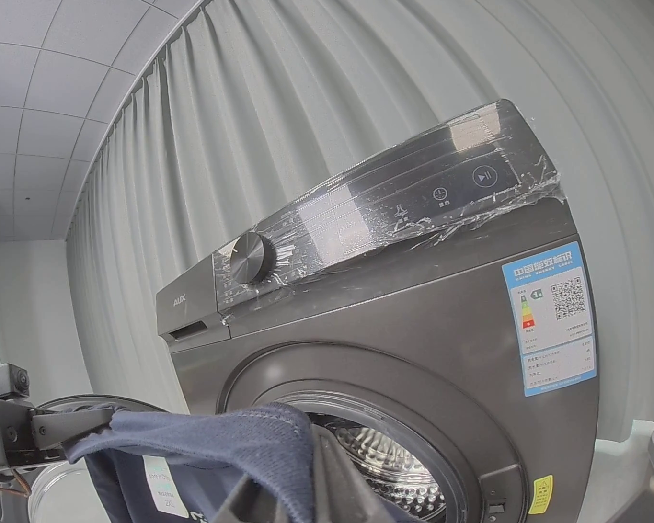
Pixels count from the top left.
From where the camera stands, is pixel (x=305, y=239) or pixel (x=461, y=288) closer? pixel (x=461, y=288)
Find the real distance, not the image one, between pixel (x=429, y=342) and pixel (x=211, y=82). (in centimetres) 154.9 centimeters
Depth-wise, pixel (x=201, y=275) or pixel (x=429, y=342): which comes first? pixel (x=429, y=342)
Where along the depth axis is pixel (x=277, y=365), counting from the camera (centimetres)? 28.2 centimeters
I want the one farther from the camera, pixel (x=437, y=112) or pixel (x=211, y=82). pixel (x=211, y=82)
